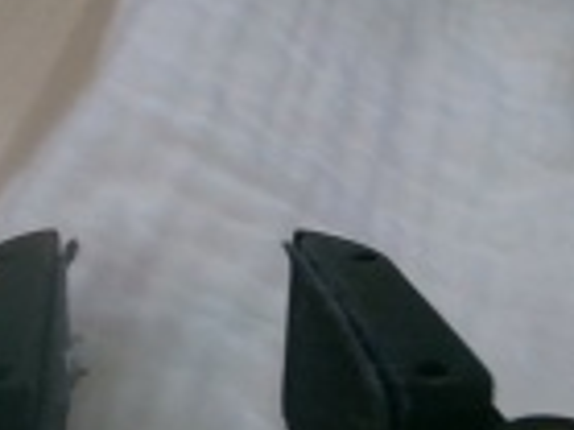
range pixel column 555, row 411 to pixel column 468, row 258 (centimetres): 3.3
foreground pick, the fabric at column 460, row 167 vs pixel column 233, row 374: pixel column 233, row 374
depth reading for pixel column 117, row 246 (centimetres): 13.8
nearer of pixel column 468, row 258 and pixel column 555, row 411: pixel column 555, row 411
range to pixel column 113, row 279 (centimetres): 13.5
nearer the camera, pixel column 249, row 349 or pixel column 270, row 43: pixel column 249, row 349
